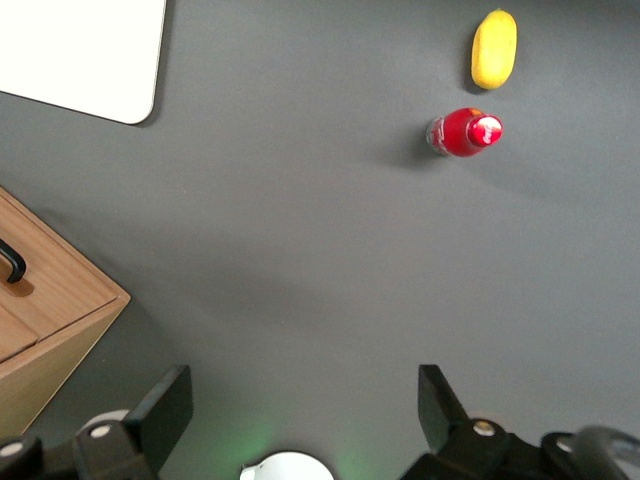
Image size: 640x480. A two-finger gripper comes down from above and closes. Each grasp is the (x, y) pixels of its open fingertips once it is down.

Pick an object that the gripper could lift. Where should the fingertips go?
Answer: [[466, 170], [483, 91]]

